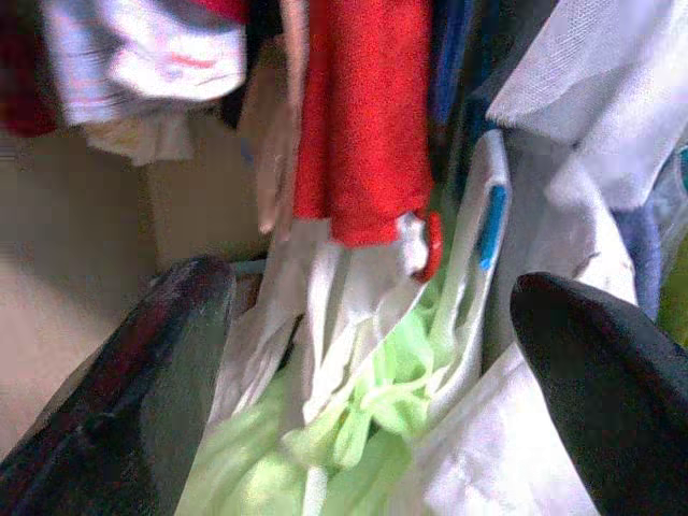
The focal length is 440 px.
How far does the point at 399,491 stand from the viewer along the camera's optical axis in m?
0.264

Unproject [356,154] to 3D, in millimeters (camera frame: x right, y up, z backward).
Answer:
(3, 36, -154)

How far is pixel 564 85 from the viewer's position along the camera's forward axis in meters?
0.154

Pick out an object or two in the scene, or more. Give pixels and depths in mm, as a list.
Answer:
- green dress (355, 431): 267 mm
- orange-red garment (366, 119): 150 mm

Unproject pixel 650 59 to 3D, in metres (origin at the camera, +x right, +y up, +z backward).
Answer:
(0.105, 0.069, -0.150)

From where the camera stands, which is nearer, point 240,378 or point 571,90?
point 571,90

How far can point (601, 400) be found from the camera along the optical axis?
0.070 metres

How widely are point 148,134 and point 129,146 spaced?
0.022 m

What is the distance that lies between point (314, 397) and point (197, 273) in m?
0.216

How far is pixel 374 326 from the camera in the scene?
26.6 cm

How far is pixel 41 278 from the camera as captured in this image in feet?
1.554

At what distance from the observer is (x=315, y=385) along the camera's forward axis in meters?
0.281

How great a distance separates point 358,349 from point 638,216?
170 millimetres

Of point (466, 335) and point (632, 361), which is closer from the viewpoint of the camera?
point (632, 361)

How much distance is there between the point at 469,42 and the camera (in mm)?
175

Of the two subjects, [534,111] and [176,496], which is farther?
[534,111]

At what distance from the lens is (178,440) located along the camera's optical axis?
0.231 feet

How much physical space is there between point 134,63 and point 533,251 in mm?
198
